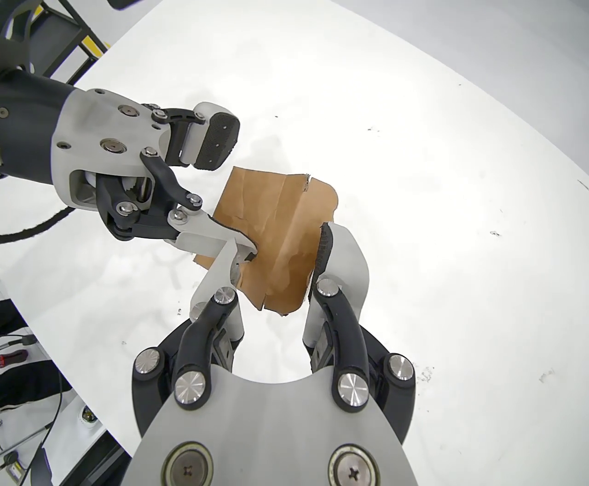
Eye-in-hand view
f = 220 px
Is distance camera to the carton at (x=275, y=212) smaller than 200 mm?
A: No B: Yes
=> B
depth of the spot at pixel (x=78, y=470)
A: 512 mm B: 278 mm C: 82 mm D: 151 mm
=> A
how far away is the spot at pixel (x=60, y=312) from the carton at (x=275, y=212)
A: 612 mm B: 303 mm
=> B
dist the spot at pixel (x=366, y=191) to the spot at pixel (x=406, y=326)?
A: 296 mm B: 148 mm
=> B
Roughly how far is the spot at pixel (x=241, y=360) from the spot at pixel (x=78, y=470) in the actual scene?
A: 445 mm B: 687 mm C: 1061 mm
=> B
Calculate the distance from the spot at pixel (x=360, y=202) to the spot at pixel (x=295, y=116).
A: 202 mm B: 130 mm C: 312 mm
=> B
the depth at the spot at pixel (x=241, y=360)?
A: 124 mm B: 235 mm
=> B
